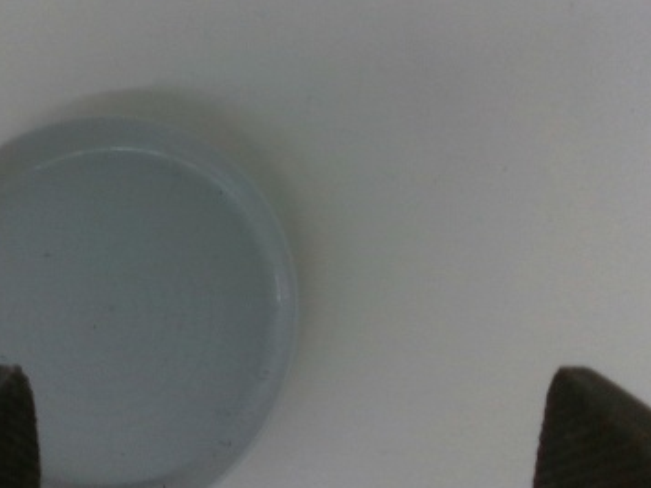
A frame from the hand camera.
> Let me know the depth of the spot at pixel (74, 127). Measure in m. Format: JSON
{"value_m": 0.387}
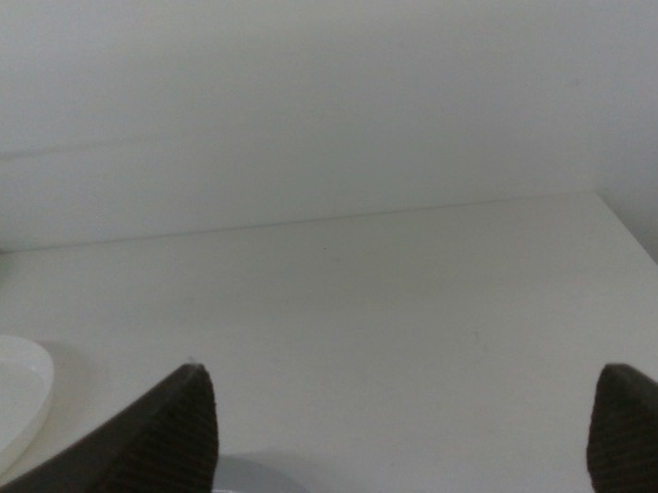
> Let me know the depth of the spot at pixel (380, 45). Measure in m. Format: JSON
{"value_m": 0.570}
